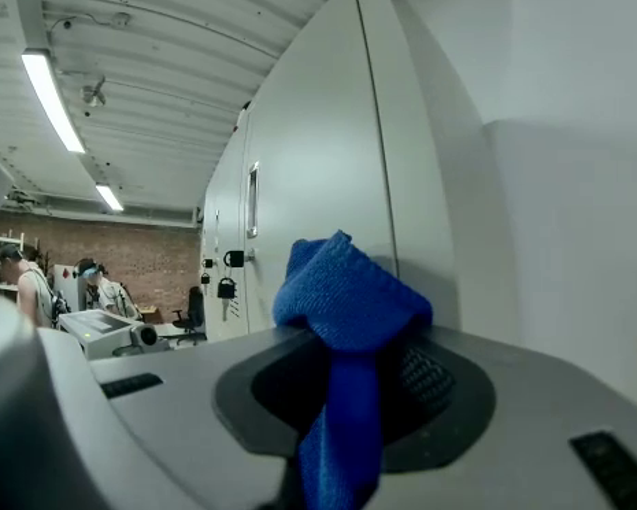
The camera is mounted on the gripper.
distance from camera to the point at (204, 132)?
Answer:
1.893 m from the camera.
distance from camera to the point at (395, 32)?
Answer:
0.085 m from the camera.
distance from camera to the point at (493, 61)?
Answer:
0.275 m from the camera.
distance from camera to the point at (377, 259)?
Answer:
0.113 m from the camera.
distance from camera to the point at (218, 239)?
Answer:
0.503 m from the camera.
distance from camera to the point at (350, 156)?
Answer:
0.126 m from the camera.
